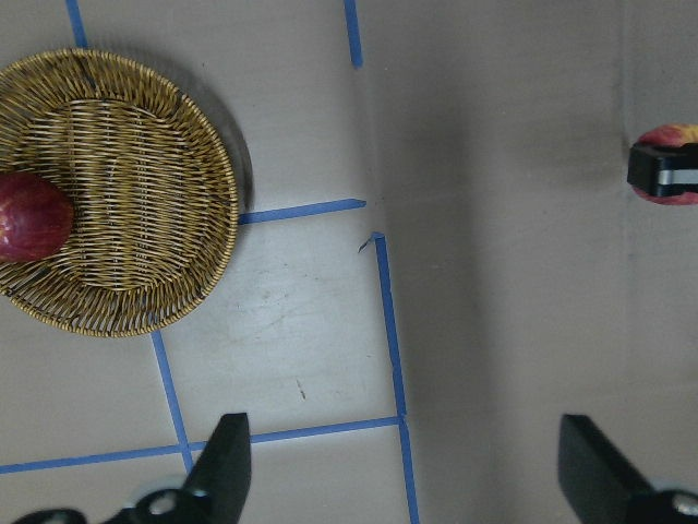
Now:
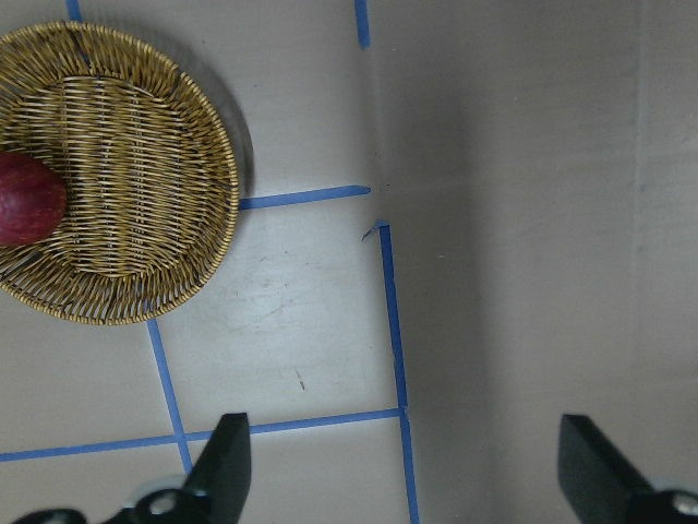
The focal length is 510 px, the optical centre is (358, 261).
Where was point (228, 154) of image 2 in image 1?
[228, 171]
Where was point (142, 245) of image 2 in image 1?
[146, 259]
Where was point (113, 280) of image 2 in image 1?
[119, 293]
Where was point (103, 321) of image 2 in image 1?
[108, 333]
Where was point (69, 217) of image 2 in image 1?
[76, 234]
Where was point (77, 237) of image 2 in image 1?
[84, 252]
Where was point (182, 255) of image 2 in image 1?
[185, 269]
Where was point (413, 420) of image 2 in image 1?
[413, 428]
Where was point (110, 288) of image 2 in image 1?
[116, 302]
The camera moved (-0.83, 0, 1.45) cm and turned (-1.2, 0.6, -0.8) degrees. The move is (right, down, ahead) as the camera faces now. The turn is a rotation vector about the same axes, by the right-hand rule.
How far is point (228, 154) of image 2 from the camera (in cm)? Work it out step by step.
Same point in image 1: (228, 171)
Lens distortion: small
Without the rotation = (228, 171) rotated by (1.2, -0.6, 0.8) degrees = (223, 158)
Parallax in x = 223 - 228 = -5 px, too small to triangulate
Depth: about 42.1 cm
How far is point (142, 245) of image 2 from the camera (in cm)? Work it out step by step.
Same point in image 1: (146, 259)
Lens distortion: small
Without the rotation = (146, 259) rotated by (1.2, -0.6, 0.8) degrees = (140, 245)
Parallax in x = 140 - 142 = -2 px, too small to triangulate
Depth: about 47.7 cm
